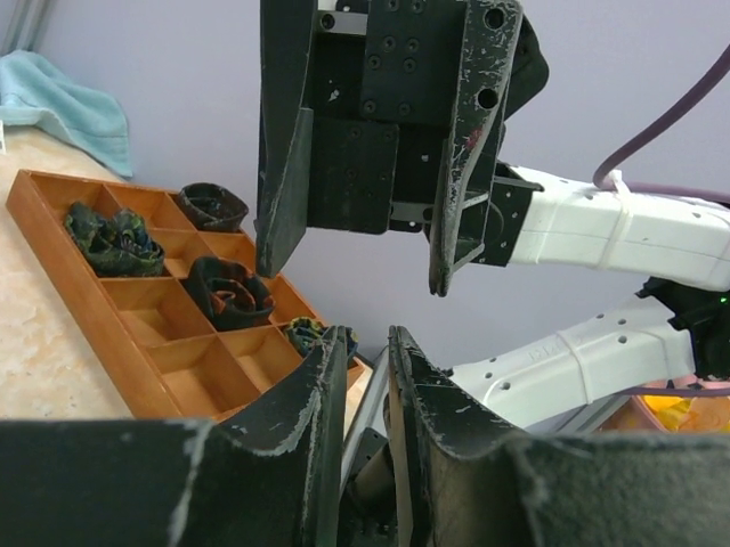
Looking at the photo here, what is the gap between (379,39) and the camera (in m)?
0.205

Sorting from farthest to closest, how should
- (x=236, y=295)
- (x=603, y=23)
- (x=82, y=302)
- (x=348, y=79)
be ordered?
(x=603, y=23) > (x=236, y=295) > (x=82, y=302) > (x=348, y=79)

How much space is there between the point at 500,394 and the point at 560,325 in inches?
14.60

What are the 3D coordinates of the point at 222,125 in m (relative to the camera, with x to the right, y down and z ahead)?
(-0.214, -0.223, 0.741)

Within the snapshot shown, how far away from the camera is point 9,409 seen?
357 mm

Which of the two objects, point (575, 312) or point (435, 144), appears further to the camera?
point (575, 312)

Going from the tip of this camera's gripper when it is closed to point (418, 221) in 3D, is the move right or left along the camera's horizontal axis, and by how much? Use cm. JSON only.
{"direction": "right", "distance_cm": 2.5}

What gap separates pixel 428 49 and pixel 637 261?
238 mm

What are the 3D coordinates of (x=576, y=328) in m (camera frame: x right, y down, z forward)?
(0.180, 0.047, 0.418)

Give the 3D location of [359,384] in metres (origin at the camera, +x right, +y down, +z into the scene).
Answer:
(-0.007, 0.149, 0.663)

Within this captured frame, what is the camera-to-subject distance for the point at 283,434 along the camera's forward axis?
0.231 ft

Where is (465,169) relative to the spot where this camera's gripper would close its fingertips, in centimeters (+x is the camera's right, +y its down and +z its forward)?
(3.5, -5.6, 2.2)

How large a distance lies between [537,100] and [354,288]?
14.63 inches

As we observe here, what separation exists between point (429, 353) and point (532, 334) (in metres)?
0.159

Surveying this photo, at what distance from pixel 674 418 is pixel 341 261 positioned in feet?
1.725

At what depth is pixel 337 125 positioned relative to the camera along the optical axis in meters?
0.216

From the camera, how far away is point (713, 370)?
0.378m

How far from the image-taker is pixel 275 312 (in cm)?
62.6

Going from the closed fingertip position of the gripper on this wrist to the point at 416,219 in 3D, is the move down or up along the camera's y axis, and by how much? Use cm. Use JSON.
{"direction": "up", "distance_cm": 4.5}

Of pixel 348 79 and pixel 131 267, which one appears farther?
pixel 131 267

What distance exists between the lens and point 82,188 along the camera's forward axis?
22.11 inches

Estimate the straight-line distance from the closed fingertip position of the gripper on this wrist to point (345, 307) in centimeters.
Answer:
63.5

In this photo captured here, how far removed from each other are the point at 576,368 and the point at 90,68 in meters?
0.801

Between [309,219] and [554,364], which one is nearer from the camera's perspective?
[309,219]

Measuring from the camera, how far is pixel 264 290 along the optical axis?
56.4cm

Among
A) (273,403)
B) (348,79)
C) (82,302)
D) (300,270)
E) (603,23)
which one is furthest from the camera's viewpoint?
(300,270)

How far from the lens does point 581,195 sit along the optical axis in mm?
329
